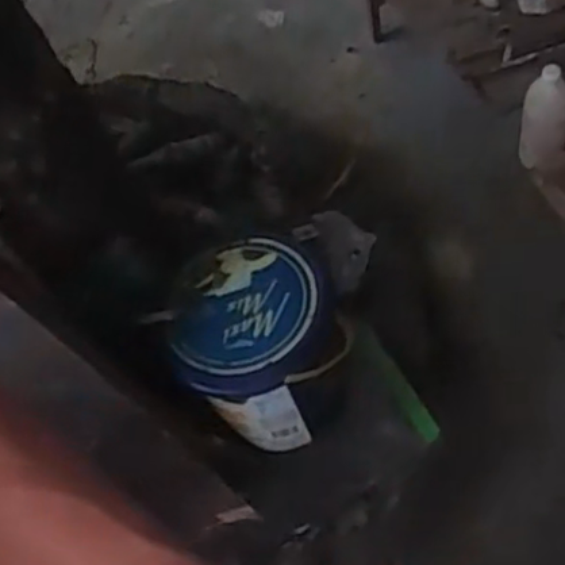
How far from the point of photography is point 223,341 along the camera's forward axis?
1.092m

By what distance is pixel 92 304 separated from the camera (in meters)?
1.069

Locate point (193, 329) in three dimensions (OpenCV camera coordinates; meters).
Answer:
(-0.110, 0.058, 1.114)

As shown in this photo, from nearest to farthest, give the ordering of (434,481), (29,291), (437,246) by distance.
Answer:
(29,291) < (434,481) < (437,246)

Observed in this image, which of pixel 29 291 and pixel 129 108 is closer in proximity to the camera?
pixel 29 291

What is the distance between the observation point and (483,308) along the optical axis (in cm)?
149.1

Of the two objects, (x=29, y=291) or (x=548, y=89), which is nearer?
(x=29, y=291)

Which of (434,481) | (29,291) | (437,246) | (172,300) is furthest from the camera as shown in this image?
(437,246)

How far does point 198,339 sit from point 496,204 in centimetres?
73.2

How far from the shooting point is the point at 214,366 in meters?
1.087

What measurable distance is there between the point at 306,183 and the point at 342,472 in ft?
1.910

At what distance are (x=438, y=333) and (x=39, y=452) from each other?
116.2cm

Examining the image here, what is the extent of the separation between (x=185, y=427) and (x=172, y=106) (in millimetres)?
776

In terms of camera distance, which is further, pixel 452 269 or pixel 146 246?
pixel 452 269

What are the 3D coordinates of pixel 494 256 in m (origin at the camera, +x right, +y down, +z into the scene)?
(0.385, -0.048, 1.519)

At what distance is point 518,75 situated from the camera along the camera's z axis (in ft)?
5.430

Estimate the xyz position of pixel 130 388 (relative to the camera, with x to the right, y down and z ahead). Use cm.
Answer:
(-18.1, 12.7, 106.6)

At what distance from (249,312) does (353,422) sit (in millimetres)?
253

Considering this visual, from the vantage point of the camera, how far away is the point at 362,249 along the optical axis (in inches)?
57.12

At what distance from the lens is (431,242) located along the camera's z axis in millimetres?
1556

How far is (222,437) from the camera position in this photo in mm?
1213

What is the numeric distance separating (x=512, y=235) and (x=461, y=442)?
39.0cm

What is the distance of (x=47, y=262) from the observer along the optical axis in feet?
3.377
